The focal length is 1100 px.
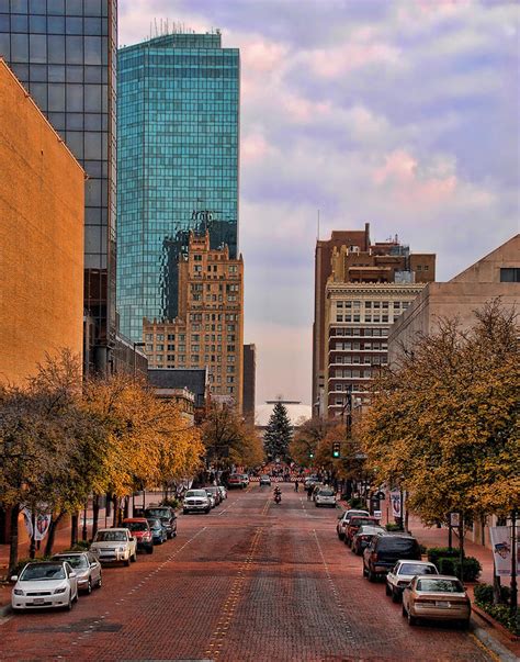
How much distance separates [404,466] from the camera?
105 ft

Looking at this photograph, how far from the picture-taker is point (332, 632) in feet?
84.8

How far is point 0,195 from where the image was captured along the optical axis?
48.7 meters

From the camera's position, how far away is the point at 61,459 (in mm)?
34469

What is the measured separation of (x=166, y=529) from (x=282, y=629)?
98.8ft

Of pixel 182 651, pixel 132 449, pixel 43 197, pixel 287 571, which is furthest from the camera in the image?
pixel 43 197

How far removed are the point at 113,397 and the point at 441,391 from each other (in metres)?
23.2

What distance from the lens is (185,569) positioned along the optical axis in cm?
4134

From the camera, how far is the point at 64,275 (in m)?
65.1

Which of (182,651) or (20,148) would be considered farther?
(20,148)

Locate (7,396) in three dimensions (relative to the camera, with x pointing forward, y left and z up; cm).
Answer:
(3838, 886, -231)

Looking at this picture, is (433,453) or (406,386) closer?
(433,453)

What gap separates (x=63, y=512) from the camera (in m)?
38.7

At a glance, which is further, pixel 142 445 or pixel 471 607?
pixel 142 445

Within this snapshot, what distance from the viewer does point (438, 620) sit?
26719 mm

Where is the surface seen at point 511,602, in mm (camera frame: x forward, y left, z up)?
(27047, -6217, -6691)

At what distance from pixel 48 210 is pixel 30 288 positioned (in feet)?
22.7

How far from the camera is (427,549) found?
45.0 metres

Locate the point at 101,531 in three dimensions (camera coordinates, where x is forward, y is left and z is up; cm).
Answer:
(4359, 631, -799)

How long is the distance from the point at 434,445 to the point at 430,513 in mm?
2043

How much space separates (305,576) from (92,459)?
28.3 feet

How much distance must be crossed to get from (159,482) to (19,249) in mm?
18458

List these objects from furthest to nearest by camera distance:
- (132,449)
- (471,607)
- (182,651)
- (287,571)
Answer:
(132,449)
(287,571)
(471,607)
(182,651)
